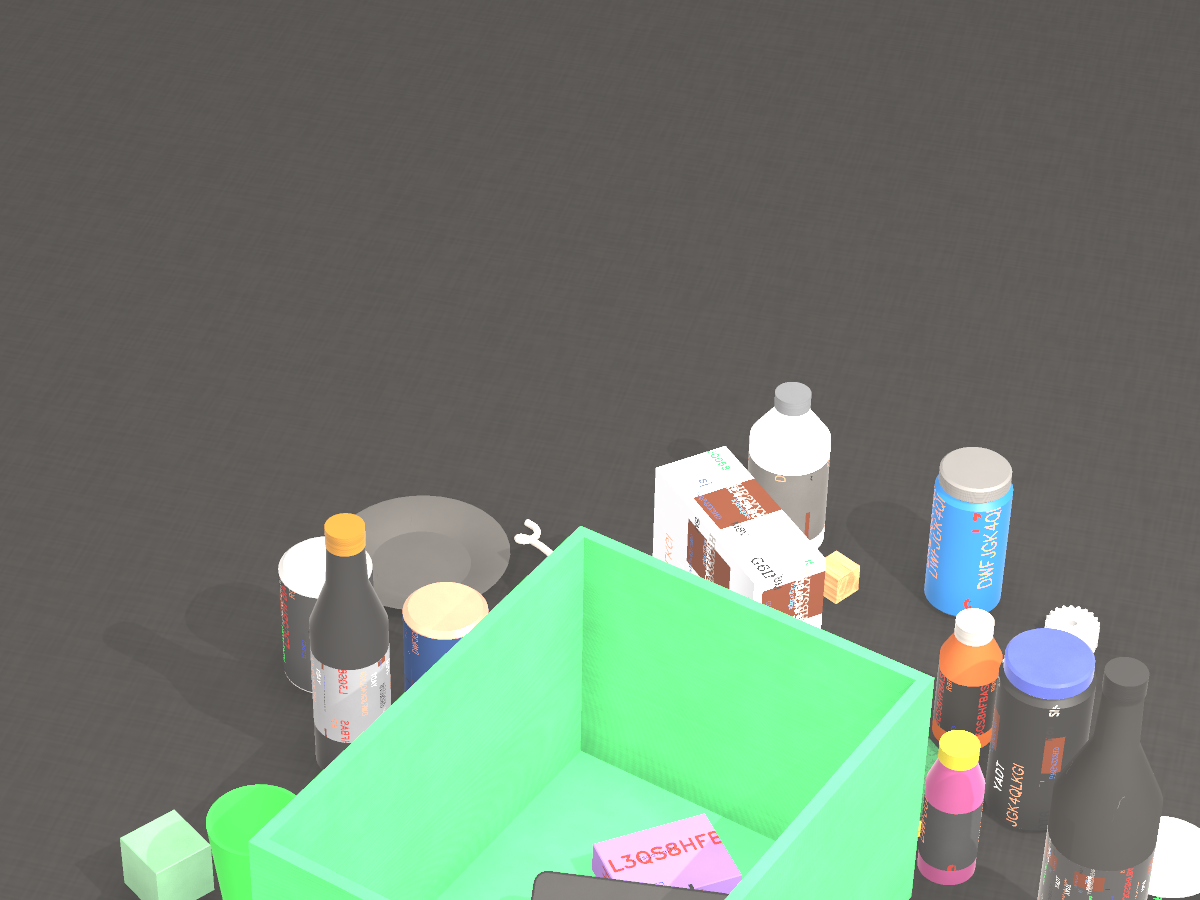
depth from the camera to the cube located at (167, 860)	7.9 ft
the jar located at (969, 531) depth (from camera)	8.7 ft
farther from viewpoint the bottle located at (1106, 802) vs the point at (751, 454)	The point at (751, 454)
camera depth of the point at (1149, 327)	10.0 ft
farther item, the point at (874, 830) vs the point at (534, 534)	The point at (534, 534)
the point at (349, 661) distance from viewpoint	8.1 ft
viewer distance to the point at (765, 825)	8.2 ft
